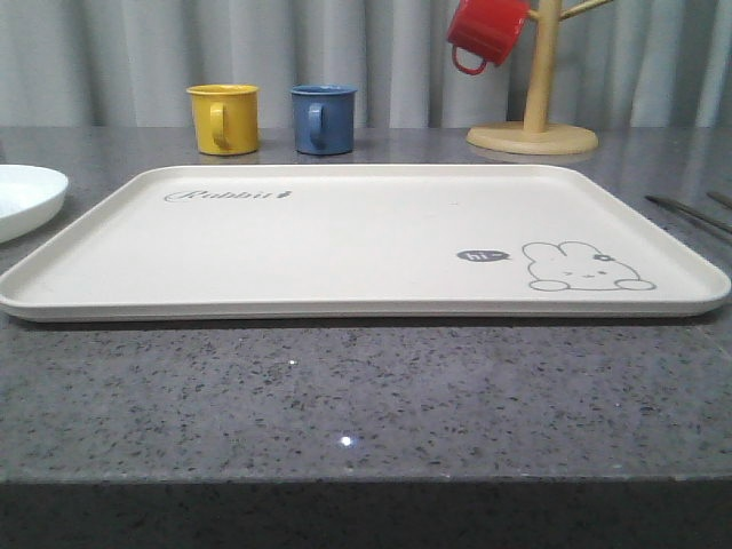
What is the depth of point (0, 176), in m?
0.48
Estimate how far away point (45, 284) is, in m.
0.31
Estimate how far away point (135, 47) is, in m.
0.73
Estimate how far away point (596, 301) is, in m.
0.27
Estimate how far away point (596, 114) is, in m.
0.82
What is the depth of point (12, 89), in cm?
75.8
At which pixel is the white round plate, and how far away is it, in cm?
(31, 196), 47.2 cm
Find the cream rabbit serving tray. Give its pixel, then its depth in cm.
(623, 257), 34.7 cm
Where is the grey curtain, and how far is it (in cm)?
(65, 64), 74.9 cm
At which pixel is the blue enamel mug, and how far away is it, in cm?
(325, 117), 59.7 cm
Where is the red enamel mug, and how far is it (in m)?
(487, 30), 0.610 m
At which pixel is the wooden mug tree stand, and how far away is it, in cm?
(536, 135), 66.6 cm
